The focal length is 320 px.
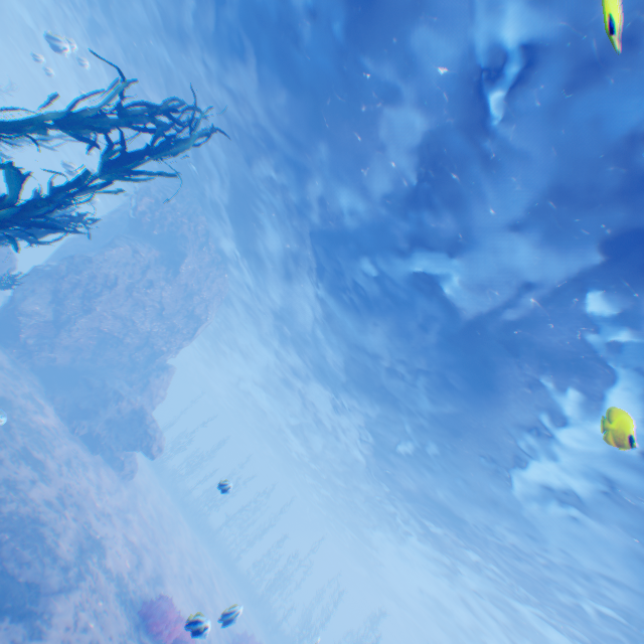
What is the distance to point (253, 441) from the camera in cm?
6425

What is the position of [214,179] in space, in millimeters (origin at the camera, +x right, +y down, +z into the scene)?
(-6115, -8125, 18375)

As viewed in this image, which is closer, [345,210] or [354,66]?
[354,66]

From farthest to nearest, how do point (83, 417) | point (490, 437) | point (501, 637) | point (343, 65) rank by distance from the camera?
1. point (501, 637)
2. point (83, 417)
3. point (490, 437)
4. point (343, 65)

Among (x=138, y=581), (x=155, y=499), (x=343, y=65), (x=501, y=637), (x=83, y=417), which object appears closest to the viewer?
(x=343, y=65)

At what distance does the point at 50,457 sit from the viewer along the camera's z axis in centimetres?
1168

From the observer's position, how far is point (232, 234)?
20578 millimetres

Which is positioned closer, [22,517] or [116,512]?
[22,517]

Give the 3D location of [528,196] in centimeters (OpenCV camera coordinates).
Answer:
(505, -306, 786)

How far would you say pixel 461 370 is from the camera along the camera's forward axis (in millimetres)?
12672

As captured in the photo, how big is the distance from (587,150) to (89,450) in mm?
22244

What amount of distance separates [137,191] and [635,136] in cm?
2233

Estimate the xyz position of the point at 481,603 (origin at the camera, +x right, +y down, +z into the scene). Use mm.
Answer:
(12058, 21263, 24344)

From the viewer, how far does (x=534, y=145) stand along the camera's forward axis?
23.7 feet

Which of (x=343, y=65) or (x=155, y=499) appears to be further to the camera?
(x=155, y=499)

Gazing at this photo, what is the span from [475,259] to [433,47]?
5427mm

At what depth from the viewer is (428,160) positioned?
9.12 metres

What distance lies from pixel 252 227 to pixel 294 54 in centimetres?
916

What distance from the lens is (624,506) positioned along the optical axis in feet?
35.1

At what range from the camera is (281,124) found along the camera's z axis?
1240cm

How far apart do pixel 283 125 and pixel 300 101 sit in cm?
140

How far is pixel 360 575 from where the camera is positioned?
2312 inches

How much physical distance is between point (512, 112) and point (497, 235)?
115 inches
